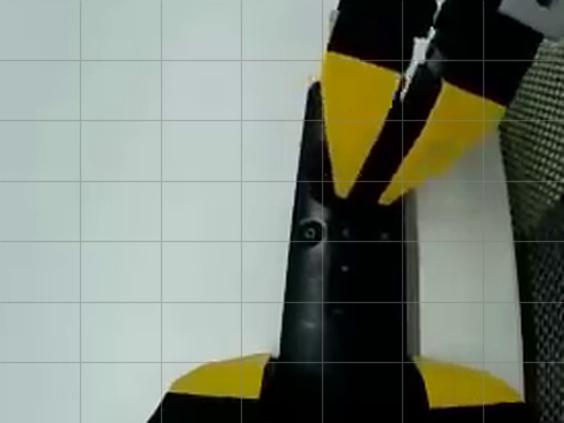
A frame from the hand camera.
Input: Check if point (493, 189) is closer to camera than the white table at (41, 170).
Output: yes
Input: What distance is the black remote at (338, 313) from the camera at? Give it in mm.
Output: 139 mm
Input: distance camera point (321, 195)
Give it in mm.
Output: 158 mm
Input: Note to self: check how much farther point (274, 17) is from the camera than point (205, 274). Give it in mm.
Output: 57 mm
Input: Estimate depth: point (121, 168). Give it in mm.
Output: 187 mm
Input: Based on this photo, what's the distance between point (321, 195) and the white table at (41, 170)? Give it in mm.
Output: 141 mm
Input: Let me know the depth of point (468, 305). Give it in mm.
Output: 142 mm
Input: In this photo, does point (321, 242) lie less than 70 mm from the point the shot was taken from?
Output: no
